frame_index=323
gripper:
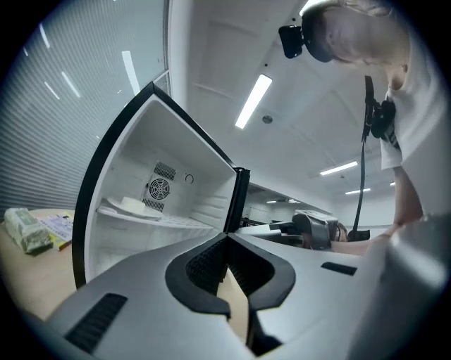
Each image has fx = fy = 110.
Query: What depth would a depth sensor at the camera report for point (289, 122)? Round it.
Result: 2.5 meters
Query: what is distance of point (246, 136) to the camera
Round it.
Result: 3.1 meters
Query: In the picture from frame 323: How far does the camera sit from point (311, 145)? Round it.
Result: 2.9 meters
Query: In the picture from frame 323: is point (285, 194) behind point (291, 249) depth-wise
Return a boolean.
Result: true
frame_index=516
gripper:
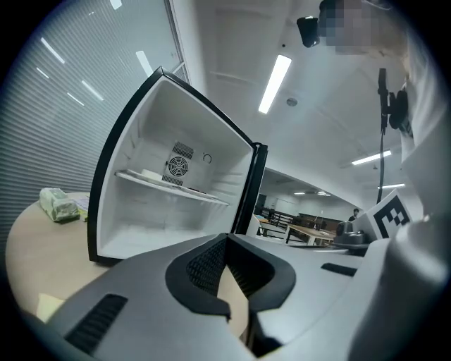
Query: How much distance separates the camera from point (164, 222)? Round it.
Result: 0.4 meters
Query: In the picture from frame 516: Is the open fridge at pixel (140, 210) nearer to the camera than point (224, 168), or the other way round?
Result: the open fridge at pixel (140, 210)
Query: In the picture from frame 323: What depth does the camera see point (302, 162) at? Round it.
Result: 3.6 meters
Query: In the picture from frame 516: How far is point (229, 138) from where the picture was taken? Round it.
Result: 0.4 meters
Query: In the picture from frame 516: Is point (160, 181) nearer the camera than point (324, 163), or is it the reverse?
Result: point (160, 181)
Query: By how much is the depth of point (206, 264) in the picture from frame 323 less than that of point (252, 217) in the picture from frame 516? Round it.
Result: 0.3 meters
